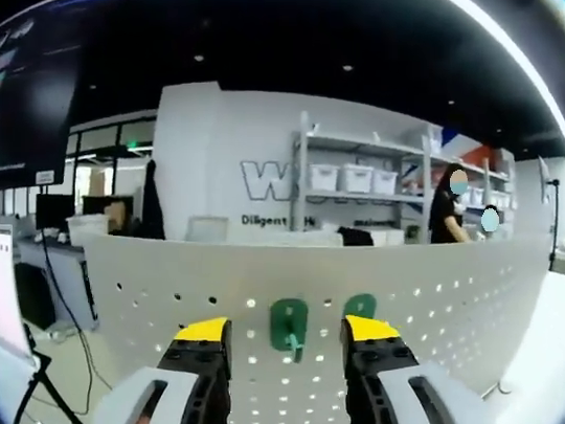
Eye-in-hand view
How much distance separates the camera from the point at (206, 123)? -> Roughly 2432 millimeters.
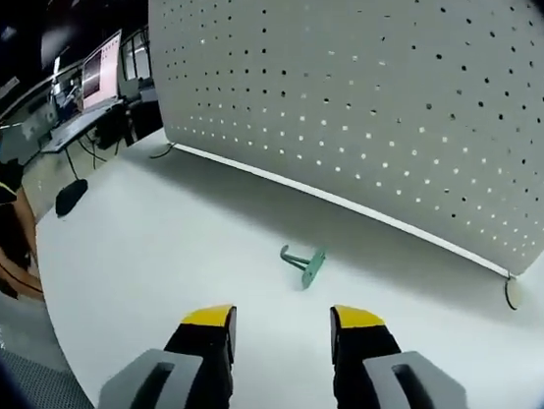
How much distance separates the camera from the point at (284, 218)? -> Roughly 245 millimeters.
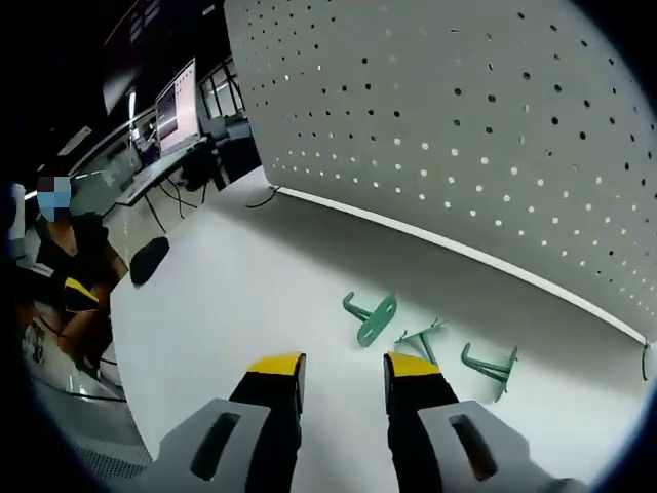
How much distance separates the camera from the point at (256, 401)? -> Roughly 61 millimeters.
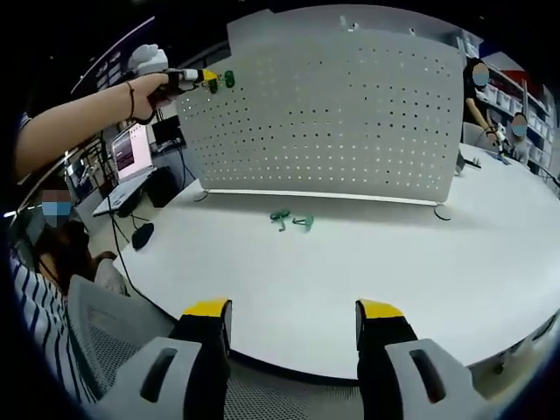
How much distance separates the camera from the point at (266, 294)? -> Roughly 260 millimeters.
